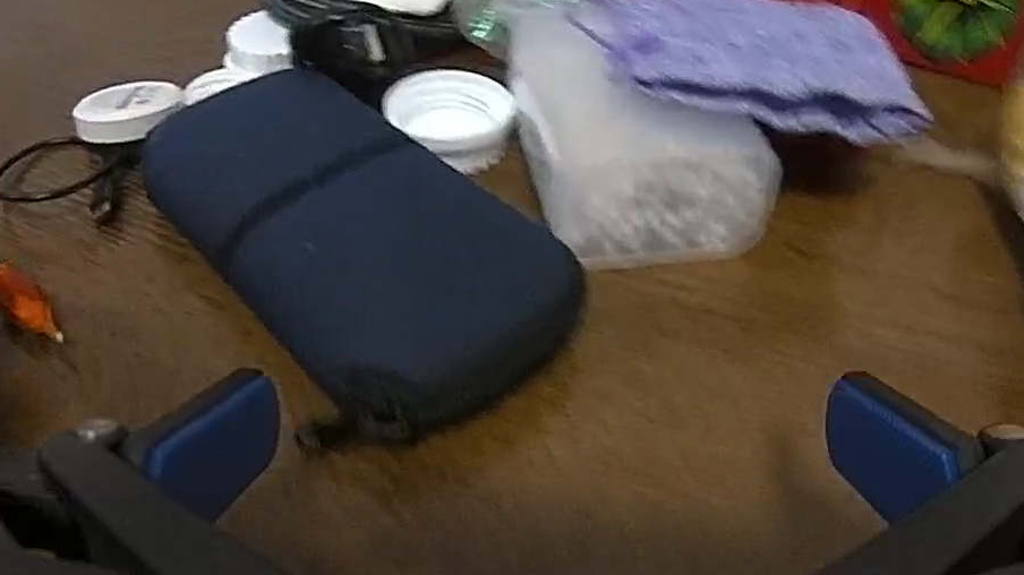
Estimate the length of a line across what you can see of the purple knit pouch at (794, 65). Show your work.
Real span: about 10.2 cm
Opposite edges: (586, 31), (911, 85)
Span in pixels = sqrt((911 - 586)^2 + (85 - 31)^2) = 329 px
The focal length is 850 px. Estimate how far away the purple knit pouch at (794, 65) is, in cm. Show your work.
Distance from the camera = focal length * real span / span in pixels = 850 * 10.2 / 329 = 26.4 cm
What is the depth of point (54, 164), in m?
0.256
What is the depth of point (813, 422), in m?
0.199
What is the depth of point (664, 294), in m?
0.232
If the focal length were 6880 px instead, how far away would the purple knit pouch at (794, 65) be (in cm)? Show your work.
Distance from the camera = focal length * real span / span in pixels = 6880 * 10.2 / 329 = 213.3 cm
